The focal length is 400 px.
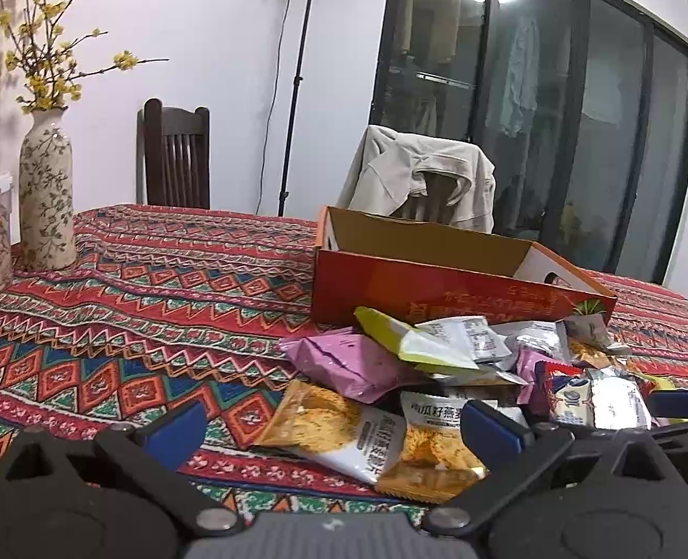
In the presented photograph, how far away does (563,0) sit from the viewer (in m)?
1.731

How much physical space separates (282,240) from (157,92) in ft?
1.861

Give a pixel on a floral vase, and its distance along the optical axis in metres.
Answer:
(47, 195), 0.352 metres

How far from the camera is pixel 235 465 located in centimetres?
19.2

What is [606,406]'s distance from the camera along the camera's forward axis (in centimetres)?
19.9

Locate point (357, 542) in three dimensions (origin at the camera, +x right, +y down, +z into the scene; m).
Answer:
(0.002, 0.041, 0.052)

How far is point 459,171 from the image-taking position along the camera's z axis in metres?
1.348

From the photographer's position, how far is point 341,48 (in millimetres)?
1740

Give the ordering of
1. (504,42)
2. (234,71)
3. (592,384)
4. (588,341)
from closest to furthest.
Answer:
1. (592,384)
2. (588,341)
3. (234,71)
4. (504,42)

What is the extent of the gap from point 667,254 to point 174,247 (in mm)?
3161

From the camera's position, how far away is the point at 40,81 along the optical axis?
30.2 cm

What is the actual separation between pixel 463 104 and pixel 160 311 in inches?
85.24

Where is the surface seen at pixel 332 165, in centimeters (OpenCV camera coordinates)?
(-5.6, -56.5, 192.7)

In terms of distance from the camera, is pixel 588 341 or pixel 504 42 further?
pixel 504 42

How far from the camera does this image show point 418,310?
37.1 centimetres

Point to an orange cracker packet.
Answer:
(338, 430)

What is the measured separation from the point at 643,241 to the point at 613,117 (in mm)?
919

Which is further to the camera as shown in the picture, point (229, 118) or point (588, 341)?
point (229, 118)

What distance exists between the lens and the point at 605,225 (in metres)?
2.212
